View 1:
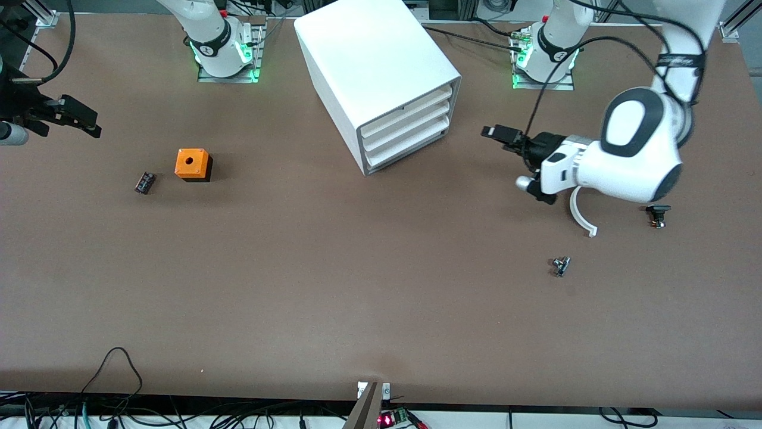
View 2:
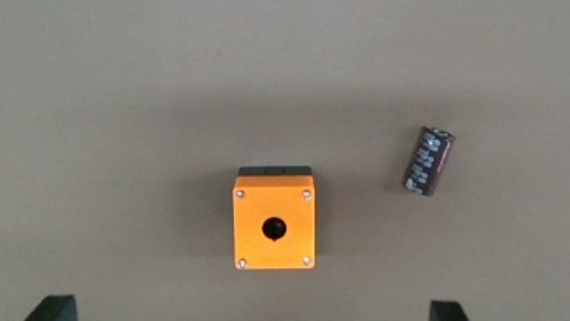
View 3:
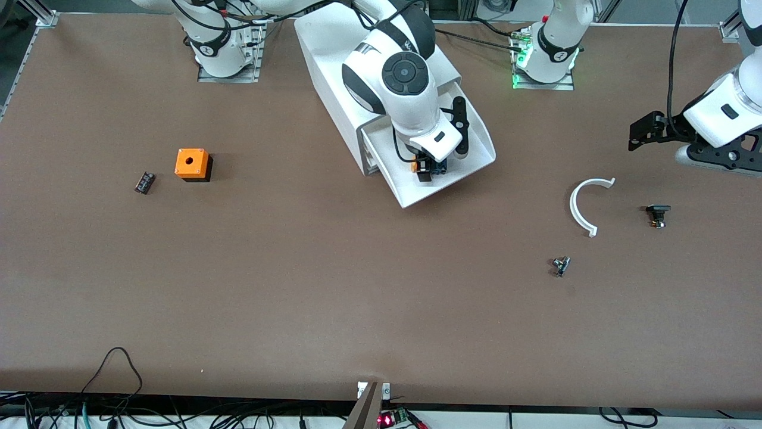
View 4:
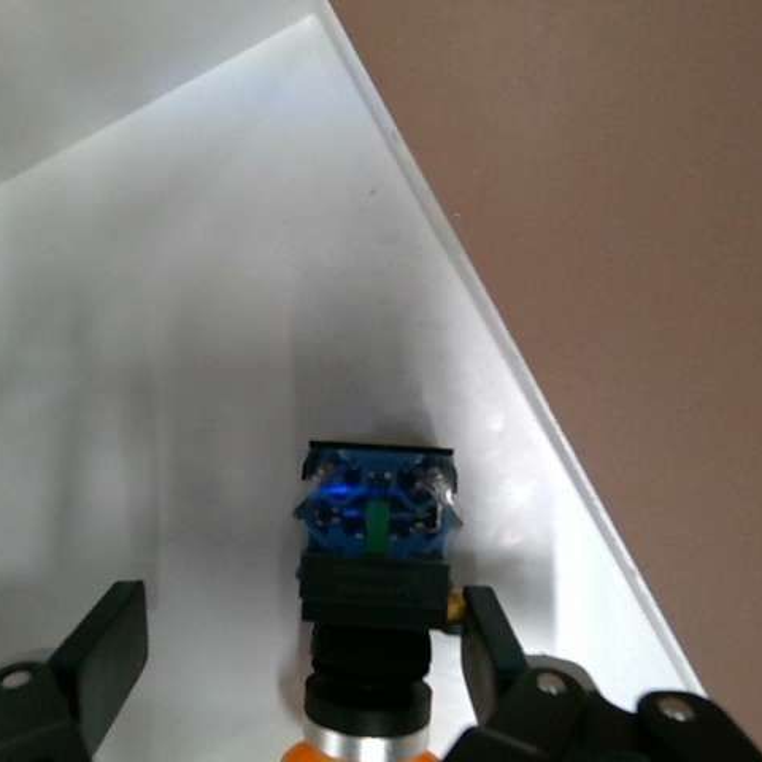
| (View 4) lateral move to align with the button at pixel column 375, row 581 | 1.6 cm right. |
